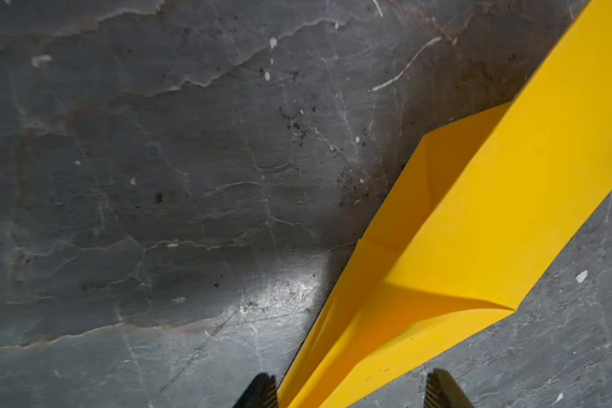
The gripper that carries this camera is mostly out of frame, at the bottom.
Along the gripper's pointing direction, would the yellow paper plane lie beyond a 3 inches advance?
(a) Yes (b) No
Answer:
(b)
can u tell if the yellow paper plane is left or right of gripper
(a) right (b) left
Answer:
(a)
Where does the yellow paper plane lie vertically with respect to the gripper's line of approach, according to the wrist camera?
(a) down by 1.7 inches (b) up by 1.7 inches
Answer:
(b)
